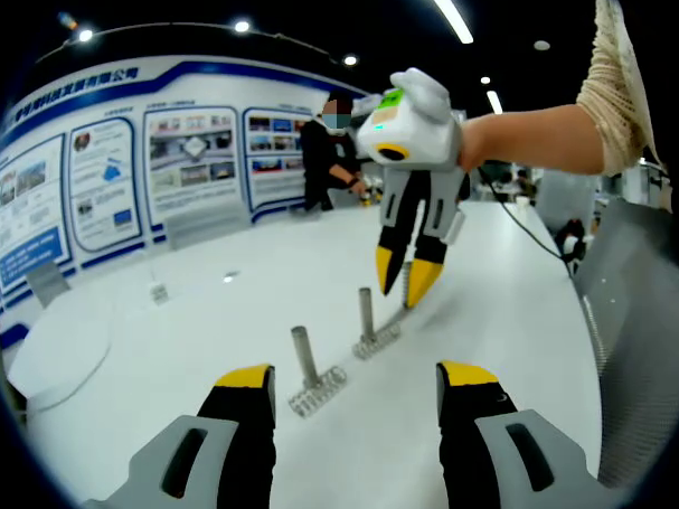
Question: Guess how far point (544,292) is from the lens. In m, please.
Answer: ~0.245 metres

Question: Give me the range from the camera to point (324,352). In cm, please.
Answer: ~21.8 centimetres

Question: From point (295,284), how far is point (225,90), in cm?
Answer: ~234.2 centimetres

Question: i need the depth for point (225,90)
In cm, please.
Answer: ~169.6 centimetres

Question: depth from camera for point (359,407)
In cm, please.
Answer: ~15.0 centimetres

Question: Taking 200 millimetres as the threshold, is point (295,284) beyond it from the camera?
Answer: yes

